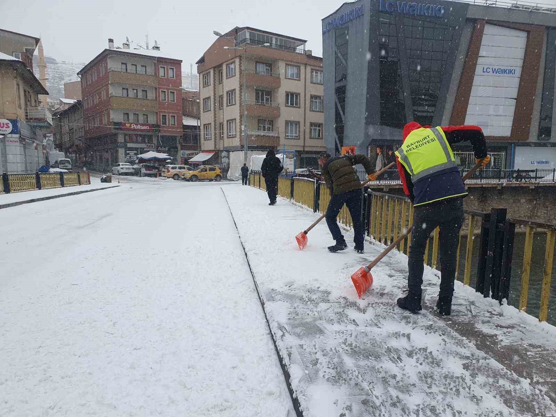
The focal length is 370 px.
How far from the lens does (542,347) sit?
266 cm

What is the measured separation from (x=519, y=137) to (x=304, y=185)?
32.6 metres

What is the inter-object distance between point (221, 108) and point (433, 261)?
40.0 m

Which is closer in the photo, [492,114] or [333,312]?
[333,312]

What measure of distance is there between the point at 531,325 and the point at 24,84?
36.2 m

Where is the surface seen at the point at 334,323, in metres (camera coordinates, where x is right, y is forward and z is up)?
(0.47, 3.06, -0.96)

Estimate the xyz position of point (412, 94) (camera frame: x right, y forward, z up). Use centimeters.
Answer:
(1137, 3105, 966)

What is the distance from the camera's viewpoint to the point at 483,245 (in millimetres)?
3557

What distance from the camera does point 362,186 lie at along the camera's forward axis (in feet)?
18.4

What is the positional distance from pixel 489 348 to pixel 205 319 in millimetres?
2230

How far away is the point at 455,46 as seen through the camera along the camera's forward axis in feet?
103

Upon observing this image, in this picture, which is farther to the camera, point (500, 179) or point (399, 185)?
point (500, 179)

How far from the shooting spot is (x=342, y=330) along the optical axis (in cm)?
292

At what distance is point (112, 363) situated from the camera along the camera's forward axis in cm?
249

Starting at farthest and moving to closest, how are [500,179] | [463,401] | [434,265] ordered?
[500,179]
[434,265]
[463,401]

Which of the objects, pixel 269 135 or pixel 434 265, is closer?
pixel 434 265

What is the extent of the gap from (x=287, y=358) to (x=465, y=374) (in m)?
1.14

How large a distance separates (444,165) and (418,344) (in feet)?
4.86

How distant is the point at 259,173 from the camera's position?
21.0m

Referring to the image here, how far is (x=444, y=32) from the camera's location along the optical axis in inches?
1224

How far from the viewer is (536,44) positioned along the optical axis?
33.2m

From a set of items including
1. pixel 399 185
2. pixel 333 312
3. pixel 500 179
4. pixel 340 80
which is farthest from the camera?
pixel 340 80

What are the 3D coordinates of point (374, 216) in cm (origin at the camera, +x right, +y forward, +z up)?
(160, 608, -13)
